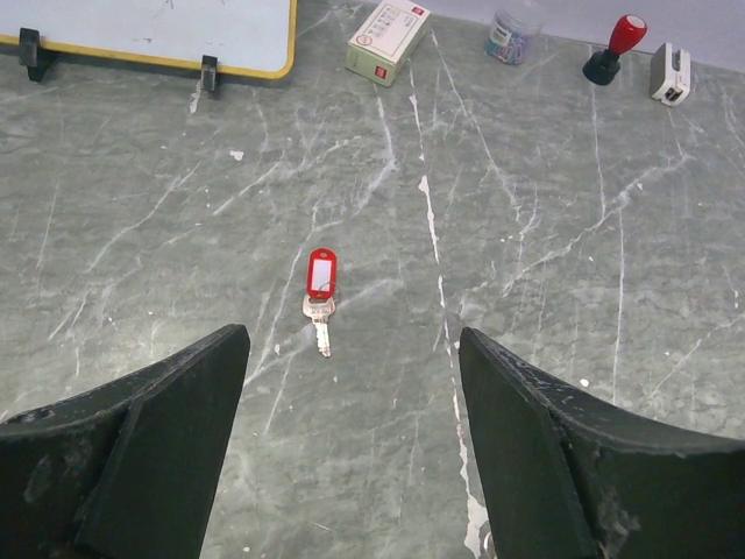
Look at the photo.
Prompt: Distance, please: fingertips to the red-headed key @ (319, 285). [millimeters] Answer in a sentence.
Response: I'd put it at 221 mm.

